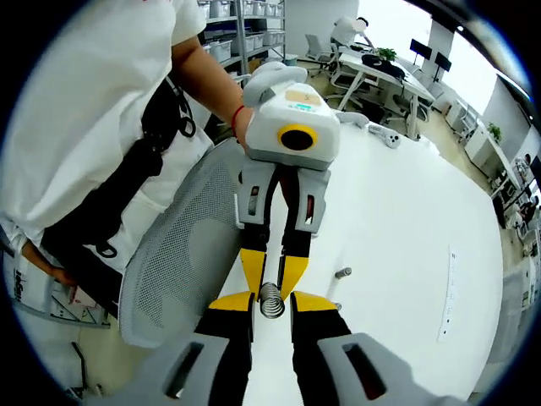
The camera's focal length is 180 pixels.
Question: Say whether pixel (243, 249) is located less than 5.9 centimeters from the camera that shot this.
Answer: nope

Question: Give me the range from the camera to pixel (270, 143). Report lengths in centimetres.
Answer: 13.1 centimeters

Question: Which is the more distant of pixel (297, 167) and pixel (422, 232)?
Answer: pixel (422, 232)

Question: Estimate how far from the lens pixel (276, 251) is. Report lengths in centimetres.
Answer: 35.7 centimeters

